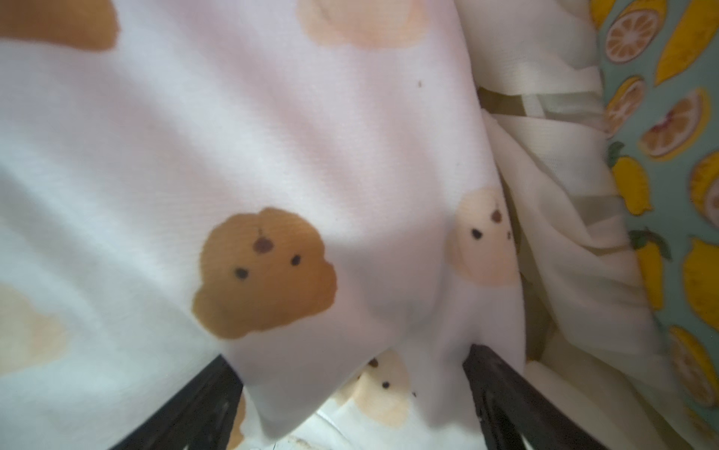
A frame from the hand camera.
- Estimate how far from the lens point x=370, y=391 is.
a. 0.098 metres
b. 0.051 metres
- a
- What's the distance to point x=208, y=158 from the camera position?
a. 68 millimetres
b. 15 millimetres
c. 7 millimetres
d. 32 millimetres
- a
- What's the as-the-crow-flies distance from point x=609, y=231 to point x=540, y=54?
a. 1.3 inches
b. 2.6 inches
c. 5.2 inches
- b
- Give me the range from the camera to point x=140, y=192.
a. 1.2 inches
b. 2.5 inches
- b
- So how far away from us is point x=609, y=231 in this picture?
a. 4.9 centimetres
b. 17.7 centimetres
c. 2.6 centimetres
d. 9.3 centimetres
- d
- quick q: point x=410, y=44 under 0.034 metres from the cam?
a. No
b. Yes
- a
